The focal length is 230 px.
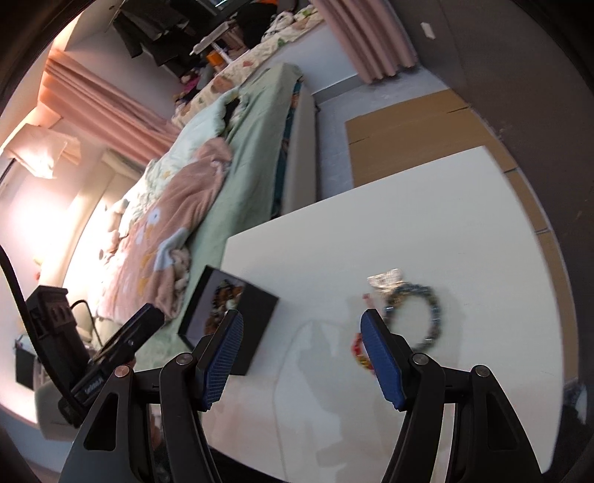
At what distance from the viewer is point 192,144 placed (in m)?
0.746

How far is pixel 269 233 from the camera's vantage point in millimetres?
352

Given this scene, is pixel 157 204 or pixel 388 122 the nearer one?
pixel 157 204

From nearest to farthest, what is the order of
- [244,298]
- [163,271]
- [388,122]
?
[244,298] < [163,271] < [388,122]

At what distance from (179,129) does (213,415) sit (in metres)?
2.152

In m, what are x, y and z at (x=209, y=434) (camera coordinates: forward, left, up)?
(0.245, 0.137, -0.267)

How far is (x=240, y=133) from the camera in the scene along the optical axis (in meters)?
0.710

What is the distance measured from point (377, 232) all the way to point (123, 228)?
1.493 meters

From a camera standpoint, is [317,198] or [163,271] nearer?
[163,271]

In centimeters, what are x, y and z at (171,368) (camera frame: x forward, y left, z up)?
(6.3, 4.4, -3.9)

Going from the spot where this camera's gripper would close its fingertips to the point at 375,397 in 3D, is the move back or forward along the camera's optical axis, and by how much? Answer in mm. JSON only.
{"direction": "forward", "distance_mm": 41}

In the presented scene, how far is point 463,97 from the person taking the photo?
2.287ft

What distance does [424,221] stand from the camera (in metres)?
0.215

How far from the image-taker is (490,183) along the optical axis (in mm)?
175

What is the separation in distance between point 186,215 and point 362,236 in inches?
17.98

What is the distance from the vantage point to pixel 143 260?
1.510 ft

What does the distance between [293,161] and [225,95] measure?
1.619 ft

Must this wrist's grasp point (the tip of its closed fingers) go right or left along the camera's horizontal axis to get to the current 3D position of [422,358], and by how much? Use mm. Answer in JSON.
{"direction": "right", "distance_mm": 42}

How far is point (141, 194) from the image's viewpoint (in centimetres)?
113.8

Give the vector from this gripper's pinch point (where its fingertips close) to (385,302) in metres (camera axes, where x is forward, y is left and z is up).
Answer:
(0.078, -0.081, -0.009)

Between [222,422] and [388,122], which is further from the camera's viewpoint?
[388,122]

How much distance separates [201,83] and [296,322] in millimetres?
2411

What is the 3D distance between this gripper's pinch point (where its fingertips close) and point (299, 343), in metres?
0.129

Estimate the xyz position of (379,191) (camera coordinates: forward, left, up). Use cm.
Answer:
(26.5, -9.8, 8.0)

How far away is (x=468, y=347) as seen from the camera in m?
0.142

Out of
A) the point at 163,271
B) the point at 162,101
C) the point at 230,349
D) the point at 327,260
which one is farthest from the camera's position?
the point at 162,101

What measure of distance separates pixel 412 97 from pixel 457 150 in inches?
21.13
